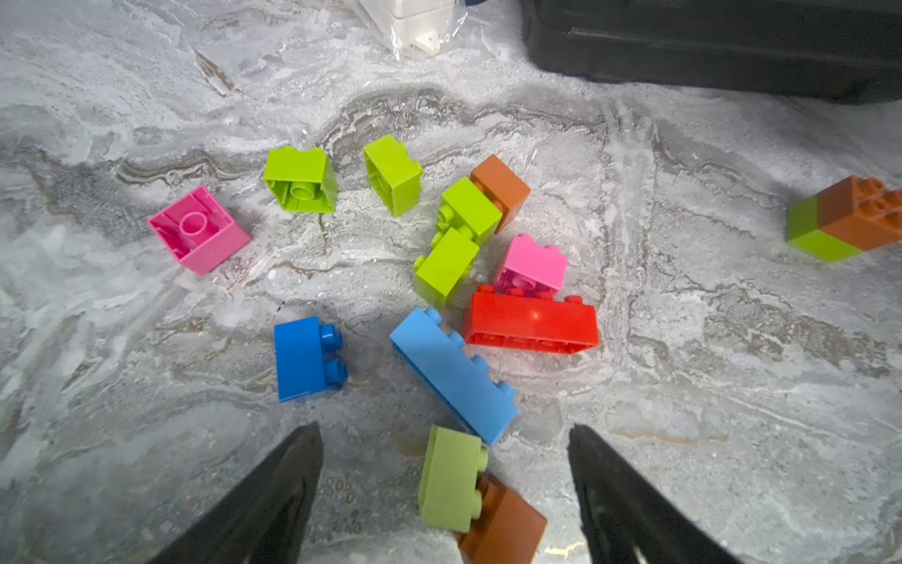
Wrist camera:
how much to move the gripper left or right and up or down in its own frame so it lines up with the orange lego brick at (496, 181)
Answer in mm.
right by 30 millimetres, then up by 47 millimetres
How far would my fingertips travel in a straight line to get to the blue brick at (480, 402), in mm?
48 millimetres
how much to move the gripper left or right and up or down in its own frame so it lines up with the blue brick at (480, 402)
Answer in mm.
right by 16 millimetres, then down by 26 millimetres
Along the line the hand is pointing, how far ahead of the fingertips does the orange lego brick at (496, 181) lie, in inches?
4.8 inches
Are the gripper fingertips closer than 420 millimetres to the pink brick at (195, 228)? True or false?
true
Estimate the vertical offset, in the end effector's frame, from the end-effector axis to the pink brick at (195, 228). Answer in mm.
up by 28 millimetres
